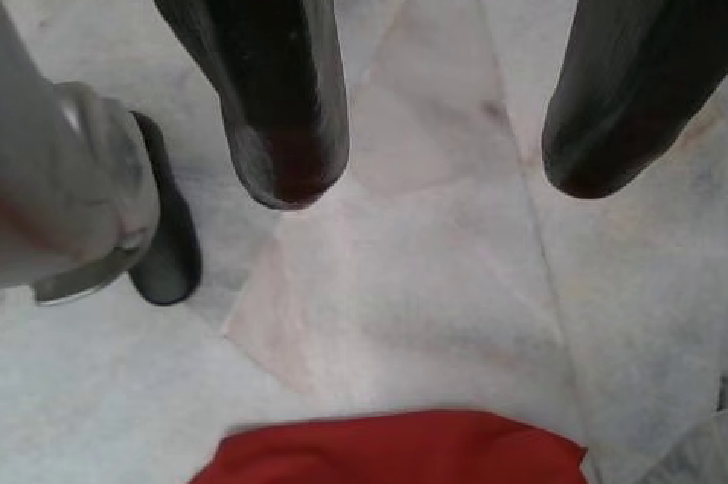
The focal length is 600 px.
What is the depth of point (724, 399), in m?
0.640
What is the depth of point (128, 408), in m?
0.559
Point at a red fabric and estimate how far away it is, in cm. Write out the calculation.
Pixel: (430, 474)
Opposite edges: (198, 474), (581, 474)
Size in pixels = 581 - 198 = 383 px
Real size ≈ 33.9 cm
Distance = focal length × real size / size in pixels = 600 × 33.9 / 383 = 53.1 cm
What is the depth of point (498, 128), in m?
0.654
